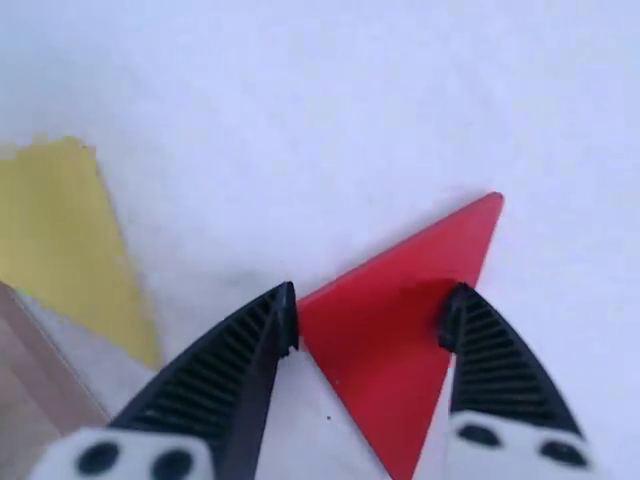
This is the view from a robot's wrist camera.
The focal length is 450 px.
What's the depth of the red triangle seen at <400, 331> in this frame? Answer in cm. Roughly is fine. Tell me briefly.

Roughly 13 cm.

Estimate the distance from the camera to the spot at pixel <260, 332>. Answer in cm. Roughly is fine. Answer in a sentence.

I'd say 11 cm.

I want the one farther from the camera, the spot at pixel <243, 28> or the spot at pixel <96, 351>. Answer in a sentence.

My answer is the spot at pixel <96, 351>.

